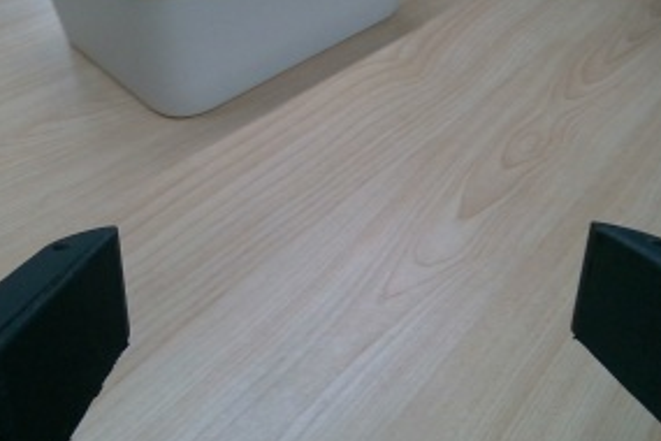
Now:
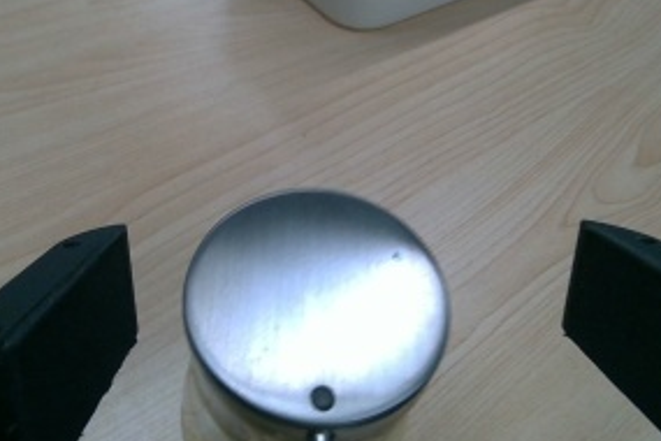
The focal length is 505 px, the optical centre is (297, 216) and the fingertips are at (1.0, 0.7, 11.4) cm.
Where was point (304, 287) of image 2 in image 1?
out of view
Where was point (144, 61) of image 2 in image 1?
out of view
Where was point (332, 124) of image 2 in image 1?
[148, 226]
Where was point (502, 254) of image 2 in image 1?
[316, 342]
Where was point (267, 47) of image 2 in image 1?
[88, 151]
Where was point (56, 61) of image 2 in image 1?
out of view
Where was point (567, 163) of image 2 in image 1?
[389, 228]
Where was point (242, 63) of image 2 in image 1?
[59, 174]
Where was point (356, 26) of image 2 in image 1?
[178, 114]
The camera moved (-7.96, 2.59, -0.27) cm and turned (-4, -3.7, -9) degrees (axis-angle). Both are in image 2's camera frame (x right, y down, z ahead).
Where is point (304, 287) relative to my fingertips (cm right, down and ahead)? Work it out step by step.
Same point in image 1: out of view, so can't triangulate
Estimated depth ≈ 10.4 cm
Right of the camera = (x - centre x) * depth / focal length = (304 - 297) * 10.4 / 505 = 0.1 cm
Down from the camera = (y - centre y) * depth / focal length = (287 - 216) * 10.4 / 505 = 1.5 cm
From the fingertips = (right, down, depth) - fingertips = (0.1, 1.5, 10.4) - (1.0, 0.7, 11.4) = (-0.9, 0.8, -1.0) cm
If I closed now, would that point be between the fingertips? yes
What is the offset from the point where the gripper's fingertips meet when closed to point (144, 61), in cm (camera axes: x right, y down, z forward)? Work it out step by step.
Same point in image 1: out of view, so can't triangulate
Estimated depth ≈ 29.4 cm
Right of the camera = (x - centre x) * depth / focal length = (144 - 297) * 29.4 / 505 = -8.9 cm
Down from the camera = (y - centre y) * depth / focal length = (61 - 216) * 29.4 / 505 = -9.0 cm
From the fingertips = (right, down, depth) - fingertips = (-8.9, -9.0, 29.4) - (1.0, 0.7, 11.4) = (-9.9, -9.7, 18.0) cm
If I closed now, would that point be between the fingertips? no
